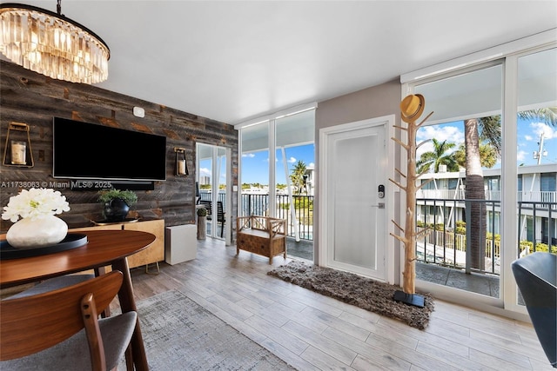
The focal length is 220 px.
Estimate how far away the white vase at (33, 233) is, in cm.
114.8
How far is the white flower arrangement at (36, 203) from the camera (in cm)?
114.1
